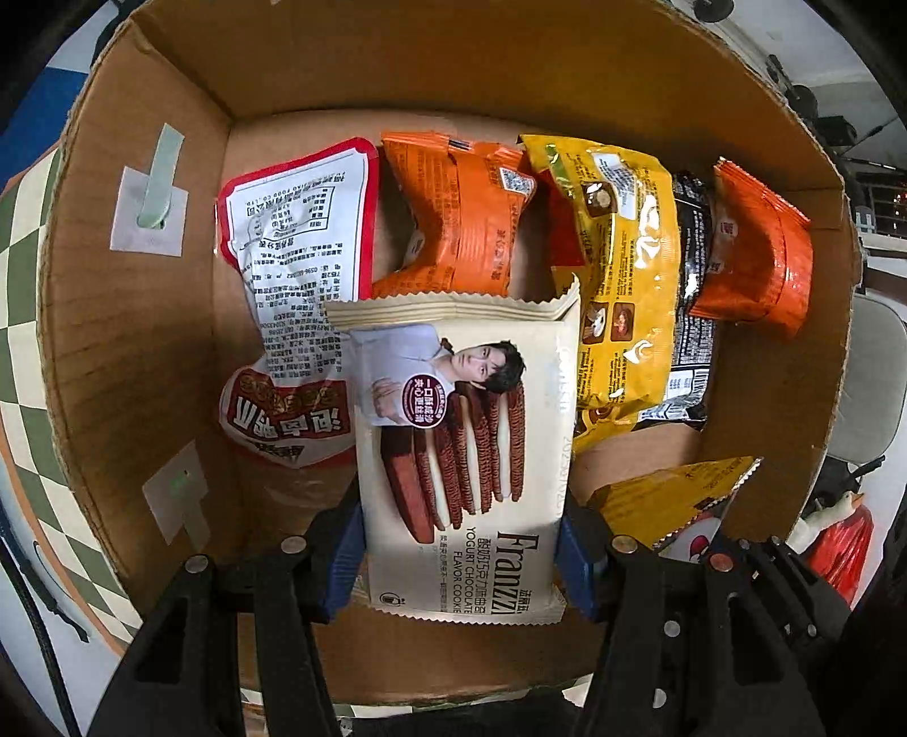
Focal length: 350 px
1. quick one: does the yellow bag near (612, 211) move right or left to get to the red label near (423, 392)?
left
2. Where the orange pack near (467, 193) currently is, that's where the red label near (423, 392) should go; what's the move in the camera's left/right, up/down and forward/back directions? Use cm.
right 1.2 / up 7.0 / forward 2.3
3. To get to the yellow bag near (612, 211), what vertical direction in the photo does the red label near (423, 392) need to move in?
up
